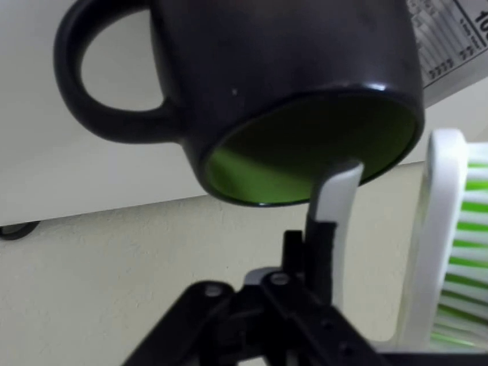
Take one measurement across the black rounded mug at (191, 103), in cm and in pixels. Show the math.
Real size ≈ 12.5 cm
Edges: (65, 103), (423, 103)
Size in pixels = 423 − 65 = 358 px
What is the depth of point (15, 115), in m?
0.257
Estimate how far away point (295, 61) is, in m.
0.126
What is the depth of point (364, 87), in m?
0.127
